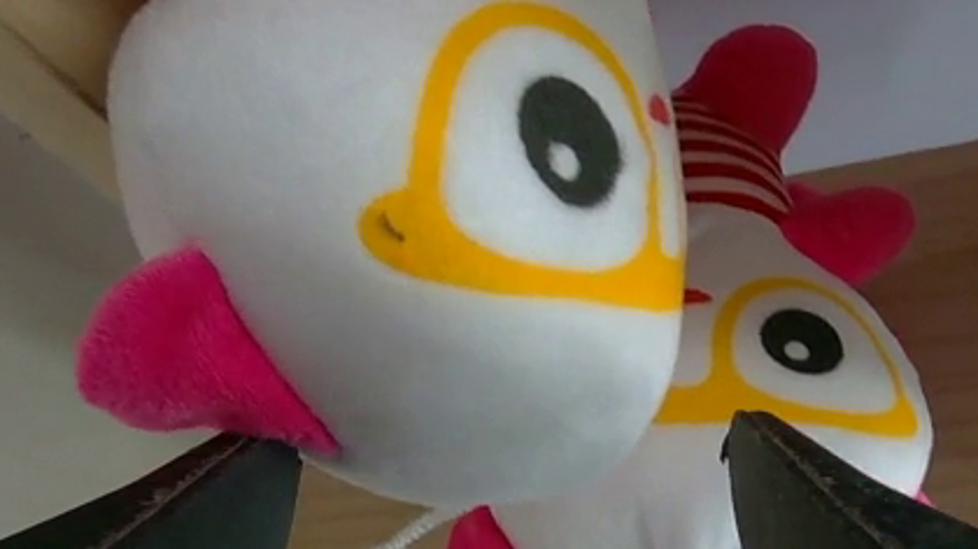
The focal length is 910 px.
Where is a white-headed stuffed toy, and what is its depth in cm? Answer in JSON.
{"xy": [397, 159], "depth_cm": 11.9}
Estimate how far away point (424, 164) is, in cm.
12.0
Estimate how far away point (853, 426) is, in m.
0.222
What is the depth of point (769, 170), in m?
0.287
